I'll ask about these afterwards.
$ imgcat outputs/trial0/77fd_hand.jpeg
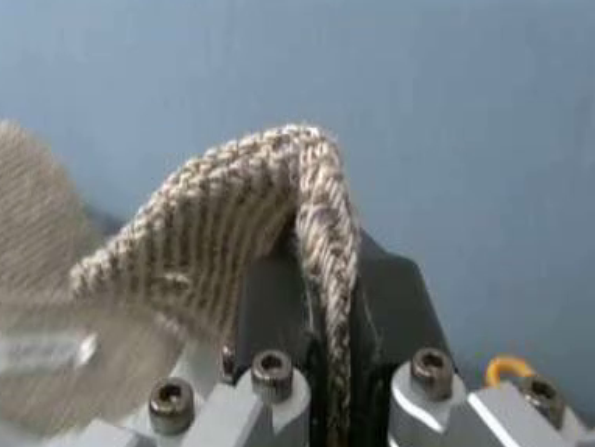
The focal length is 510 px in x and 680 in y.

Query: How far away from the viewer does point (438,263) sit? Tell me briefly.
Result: The image puts point (438,263) at a depth of 62.6 cm.
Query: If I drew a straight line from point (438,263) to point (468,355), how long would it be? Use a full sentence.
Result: A straight line from point (438,263) to point (468,355) would be 9.7 cm long.
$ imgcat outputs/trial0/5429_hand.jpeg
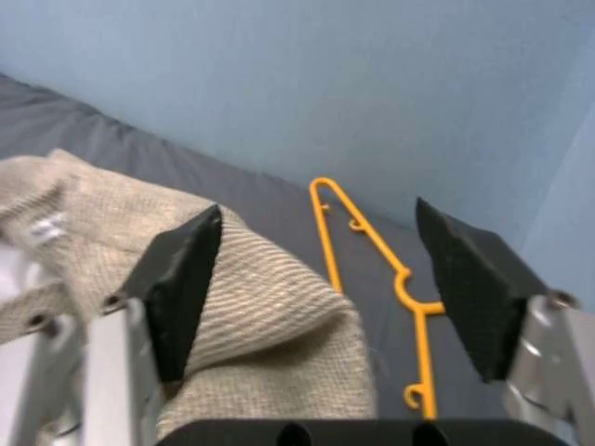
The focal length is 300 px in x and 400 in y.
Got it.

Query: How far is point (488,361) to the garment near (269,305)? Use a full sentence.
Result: The direct distance between point (488,361) and the garment near (269,305) works out to 13.7 cm.
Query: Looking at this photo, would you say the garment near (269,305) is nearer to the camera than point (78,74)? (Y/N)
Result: Y.
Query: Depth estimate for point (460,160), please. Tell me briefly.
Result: The camera depth at point (460,160) is 46.0 cm.
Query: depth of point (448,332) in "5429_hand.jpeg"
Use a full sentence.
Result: From where the picture was taken, point (448,332) in "5429_hand.jpeg" is about 37.9 cm away.
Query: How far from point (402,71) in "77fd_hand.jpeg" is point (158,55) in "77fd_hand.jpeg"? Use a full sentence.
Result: Between point (158,55) in "77fd_hand.jpeg" and point (402,71) in "77fd_hand.jpeg", the distance is 38.6 cm.
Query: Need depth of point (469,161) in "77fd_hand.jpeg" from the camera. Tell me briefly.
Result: The depth of point (469,161) in "77fd_hand.jpeg" is 56.7 cm.
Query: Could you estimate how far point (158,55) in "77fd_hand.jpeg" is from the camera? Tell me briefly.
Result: Point (158,55) in "77fd_hand.jpeg" lies at roughly 76.8 cm from the camera.
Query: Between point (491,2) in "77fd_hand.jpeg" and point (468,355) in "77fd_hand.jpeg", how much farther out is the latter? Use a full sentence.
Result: The front-to-back separation from point (491,2) in "77fd_hand.jpeg" back to point (468,355) in "77fd_hand.jpeg" is 12.7 cm.
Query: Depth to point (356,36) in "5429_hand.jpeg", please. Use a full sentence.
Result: Along the camera's viewing axis, point (356,36) in "5429_hand.jpeg" is 45.4 cm out.
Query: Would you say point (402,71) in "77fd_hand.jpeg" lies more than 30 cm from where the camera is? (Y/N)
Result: Y.
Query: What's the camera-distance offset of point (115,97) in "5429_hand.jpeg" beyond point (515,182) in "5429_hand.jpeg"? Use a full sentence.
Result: Point (115,97) in "5429_hand.jpeg" sits deeper in the scene than point (515,182) in "5429_hand.jpeg", by 33.0 cm.
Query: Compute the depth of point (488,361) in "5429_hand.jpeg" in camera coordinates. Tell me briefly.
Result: From the lens, point (488,361) in "5429_hand.jpeg" is about 9.1 cm away.
